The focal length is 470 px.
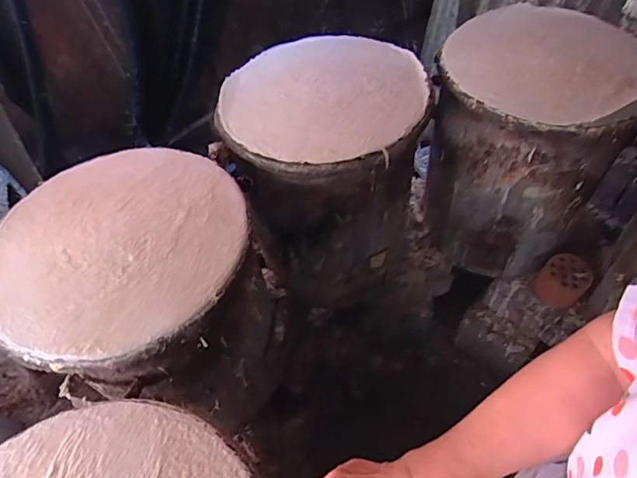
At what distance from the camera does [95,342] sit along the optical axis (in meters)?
0.592

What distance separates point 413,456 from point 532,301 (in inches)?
33.71

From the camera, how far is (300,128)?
2.596 feet

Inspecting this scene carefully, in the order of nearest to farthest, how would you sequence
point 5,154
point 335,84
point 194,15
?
point 335,84 < point 5,154 < point 194,15

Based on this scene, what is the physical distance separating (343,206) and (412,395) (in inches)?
27.31

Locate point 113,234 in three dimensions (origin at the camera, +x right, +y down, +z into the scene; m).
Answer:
(-0.294, -0.006, 0.676)

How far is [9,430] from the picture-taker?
3.677 feet

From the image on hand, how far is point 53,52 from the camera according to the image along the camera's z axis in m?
1.566

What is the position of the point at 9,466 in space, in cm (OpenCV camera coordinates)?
(-32.9, 24.3, 50.2)

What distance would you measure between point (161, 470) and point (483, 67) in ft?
2.617

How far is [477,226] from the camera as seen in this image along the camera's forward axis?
1046 mm

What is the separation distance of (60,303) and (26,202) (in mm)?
221

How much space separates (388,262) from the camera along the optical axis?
42.89 inches

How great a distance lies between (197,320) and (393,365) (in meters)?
0.822

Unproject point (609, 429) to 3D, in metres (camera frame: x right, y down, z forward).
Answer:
(0.193, 0.126, 0.311)

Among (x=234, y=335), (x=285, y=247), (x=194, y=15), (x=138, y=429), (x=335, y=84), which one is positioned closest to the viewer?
(x=138, y=429)

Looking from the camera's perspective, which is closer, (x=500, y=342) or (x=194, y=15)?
(x=500, y=342)

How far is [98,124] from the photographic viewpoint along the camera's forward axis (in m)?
1.762

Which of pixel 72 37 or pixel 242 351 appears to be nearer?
pixel 242 351

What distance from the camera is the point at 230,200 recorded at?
28.48 inches

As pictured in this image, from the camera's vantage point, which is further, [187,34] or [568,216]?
[187,34]

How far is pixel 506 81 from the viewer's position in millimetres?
816

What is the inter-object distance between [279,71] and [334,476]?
718 millimetres
